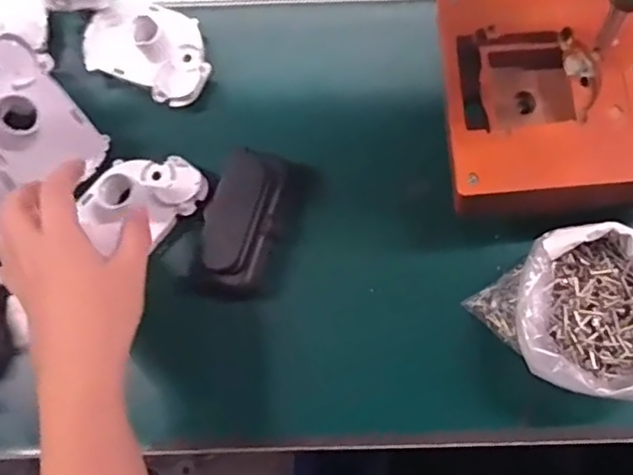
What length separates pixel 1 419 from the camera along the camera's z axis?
1.547 feet

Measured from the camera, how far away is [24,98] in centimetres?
46.7

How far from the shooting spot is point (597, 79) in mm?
369

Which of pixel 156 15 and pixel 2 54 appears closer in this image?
pixel 2 54

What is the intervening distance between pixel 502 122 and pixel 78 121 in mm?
307

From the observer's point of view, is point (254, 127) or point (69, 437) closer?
point (69, 437)

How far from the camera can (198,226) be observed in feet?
1.52

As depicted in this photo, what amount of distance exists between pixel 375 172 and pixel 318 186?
4.3 centimetres

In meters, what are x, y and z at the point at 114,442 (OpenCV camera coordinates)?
(-0.112, 0.119, 0.371)

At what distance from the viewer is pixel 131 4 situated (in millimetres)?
524

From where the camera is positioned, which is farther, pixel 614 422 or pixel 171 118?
pixel 171 118

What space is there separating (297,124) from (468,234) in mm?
154

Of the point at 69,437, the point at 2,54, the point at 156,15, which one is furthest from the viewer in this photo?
the point at 156,15

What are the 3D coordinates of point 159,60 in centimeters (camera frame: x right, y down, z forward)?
(-11.3, -13.3, 50.5)

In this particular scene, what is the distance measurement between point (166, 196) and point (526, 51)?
0.900 ft

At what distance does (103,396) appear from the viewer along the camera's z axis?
1.231 ft

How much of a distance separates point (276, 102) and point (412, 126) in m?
0.11

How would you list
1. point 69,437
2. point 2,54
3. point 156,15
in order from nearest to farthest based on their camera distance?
point 69,437 → point 2,54 → point 156,15

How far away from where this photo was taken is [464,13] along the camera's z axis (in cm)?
39.6

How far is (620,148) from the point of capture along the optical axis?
1.144 feet

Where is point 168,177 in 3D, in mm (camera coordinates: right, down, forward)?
(-102, -42, 477)

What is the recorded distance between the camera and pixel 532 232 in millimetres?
411

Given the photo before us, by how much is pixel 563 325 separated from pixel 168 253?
28.3cm
